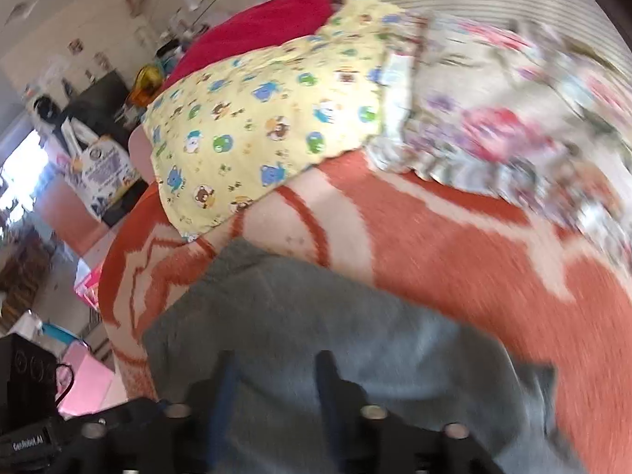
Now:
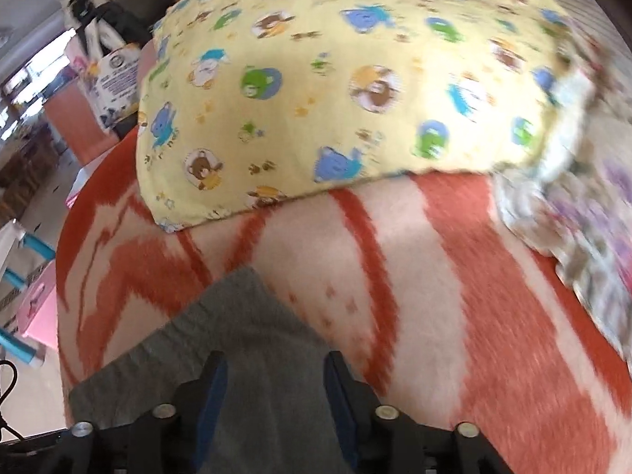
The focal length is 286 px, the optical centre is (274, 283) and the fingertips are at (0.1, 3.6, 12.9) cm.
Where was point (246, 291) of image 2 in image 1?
[242, 245]
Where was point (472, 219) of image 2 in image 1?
[358, 174]
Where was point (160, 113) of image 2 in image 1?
[171, 173]
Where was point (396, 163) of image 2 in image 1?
[302, 162]
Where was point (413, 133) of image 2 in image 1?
[303, 143]
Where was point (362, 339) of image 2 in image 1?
[310, 252]
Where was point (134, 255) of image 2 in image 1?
[169, 264]
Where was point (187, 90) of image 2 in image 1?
[184, 156]
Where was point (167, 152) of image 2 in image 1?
[181, 192]
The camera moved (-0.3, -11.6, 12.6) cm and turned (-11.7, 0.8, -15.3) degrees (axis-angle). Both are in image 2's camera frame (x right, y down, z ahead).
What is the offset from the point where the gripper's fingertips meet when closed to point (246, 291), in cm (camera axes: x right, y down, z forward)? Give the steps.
Same point in image 1: (242, 245)
Lens distortion: small
With the camera's turn undone = (242, 245) rotated by (11.7, -0.8, 15.3) degrees = (256, 175)
Parallax in y = 175 − 291 = -116 px
Pixels from centre = 175 − 283 = -108 px
Depth = (focal length × move down − pixels from centre × move ahead) / parallax = (286 × (-11.6) − (-108) × 12.6) / (-116) = (-3317.6 − (-1360.8)) / (-116) = -1956.8 / (-116) = 16.9 cm
Right of the camera = (x − centre x) × depth / focal length = (246 − 274) × 16.9 / 286 = -1.7 cm
Down from the camera = (y − centre y) × depth / focal length = (291 − 283) × 16.9 / 286 = 0.5 cm
From the fingertips = (right, down, depth) − fingertips = (-1.7, 0.5, 16.9) − (0.1, 3.6, 12.9) = (-1.8, -3.1, 4.0) cm
Between the fingers? no
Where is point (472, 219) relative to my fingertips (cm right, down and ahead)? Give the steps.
Same point in image 1: (358, 174)
Lens distortion: large, but it has little effect on this depth
With the camera's turn undone = (358, 174) rotated by (11.7, -0.8, 15.3) degrees = (398, 131)
Parallax in y = 131 − 219 = -88 px
Pixels from centre = 131 − 283 = -152 px
Depth = (focal length × move down − pixels from centre × move ahead) / parallax = (286 × (-11.6) − (-152) × 12.6) / (-88) = (-3317.6 − (-1915.2)) / (-88) = -1402.4 / (-88) = 15.9 cm
Right of the camera ≈ 13.7 cm
Down from the camera ≈ -4.4 cm
From the fingertips = (right, down, depth) − fingertips = (13.7, -4.4, 15.9) − (0.1, 3.6, 12.9) = (13.6, -8.0, 3.0) cm
Between the fingers? no
